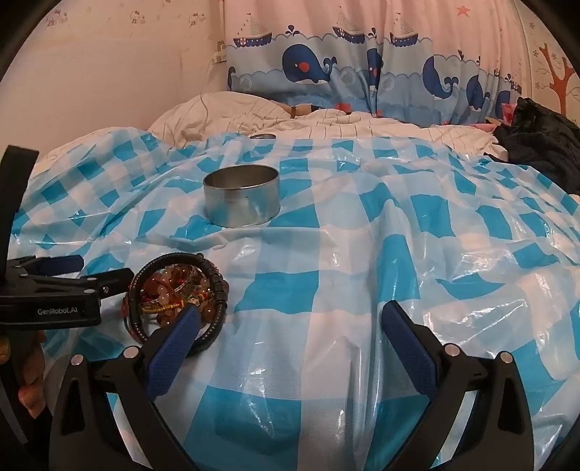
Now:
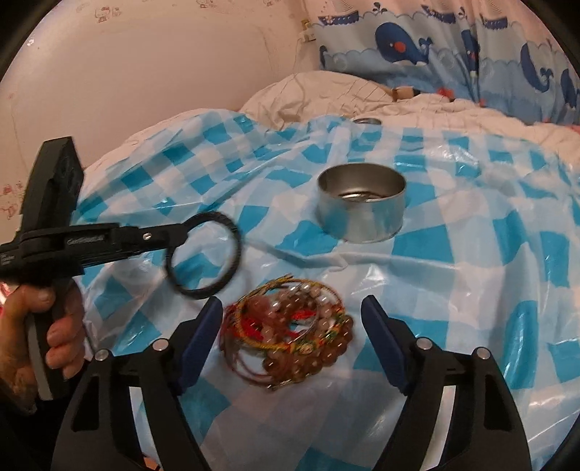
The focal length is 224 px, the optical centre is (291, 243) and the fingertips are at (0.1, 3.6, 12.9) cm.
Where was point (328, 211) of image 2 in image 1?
[212, 204]
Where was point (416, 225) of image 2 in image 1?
[290, 209]
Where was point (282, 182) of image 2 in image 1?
[177, 189]
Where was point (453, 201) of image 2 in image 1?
[324, 186]
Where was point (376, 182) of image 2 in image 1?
[255, 179]
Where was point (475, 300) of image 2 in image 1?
[345, 254]
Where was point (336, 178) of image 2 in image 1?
[220, 179]
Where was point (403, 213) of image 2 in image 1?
[279, 202]
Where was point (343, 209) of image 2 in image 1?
[223, 199]
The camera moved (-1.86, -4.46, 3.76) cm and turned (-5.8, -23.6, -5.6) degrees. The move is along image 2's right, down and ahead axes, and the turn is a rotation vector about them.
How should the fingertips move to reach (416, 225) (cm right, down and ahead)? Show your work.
Same point in image 1: (290, 209)
Lens distortion: significant, but it mostly cancels in the depth
Corrected for the turn = (290, 209) rotated by (5.8, 23.6, 5.6) degrees = (394, 186)
Shift in y = 186 − 225 = -39 px
Pixels from centre = 186 − 243 = -57 px
Depth = (focal length × move down − pixels from centre × move ahead) / shift = (224 × (-4.46) − (-57) × 3.76) / (-39) = (-999.04 − (-214.32)) / (-39) = -784.72 / (-39) = 20.1 cm
Right of the camera ≈ 12.8 cm
Down from the camera ≈ -1.8 cm
From the fingertips = (right, down, depth) − fingertips = (12.8, -1.8, 20.1) − (0.1, 3.6, 12.9) = (12.7, -5.4, 7.2) cm
Would closing now pinch that exact spot? no
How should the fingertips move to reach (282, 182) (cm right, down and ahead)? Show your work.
Same point in image 1: (177, 189)
Lens distortion: too large to triangulate
Estimated depth ≈ 31.5 cm
Right of the camera ≈ -1.3 cm
Down from the camera ≈ -8.8 cm
From the fingertips = (right, down, depth) − fingertips = (-1.3, -8.8, 31.5) − (0.1, 3.6, 12.9) = (-1.4, -12.4, 18.6) cm
Would closing now pinch that exact spot? no
